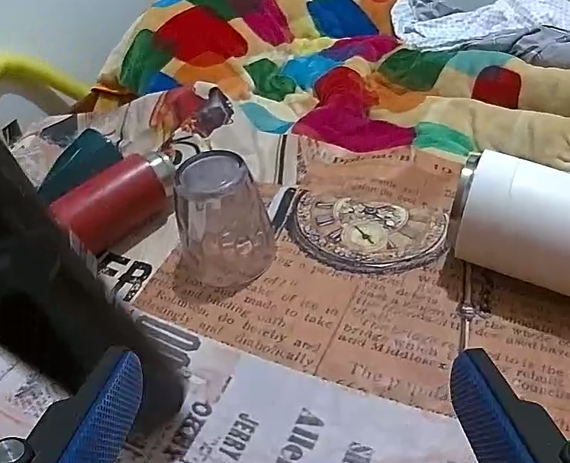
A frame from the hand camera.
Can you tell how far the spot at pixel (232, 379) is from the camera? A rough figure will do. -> 30 cm
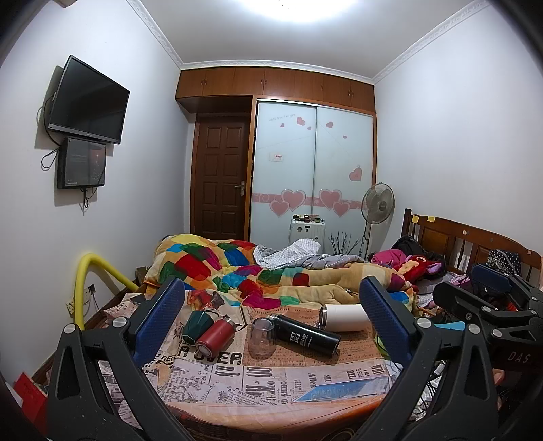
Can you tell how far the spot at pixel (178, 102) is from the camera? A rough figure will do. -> 226 cm
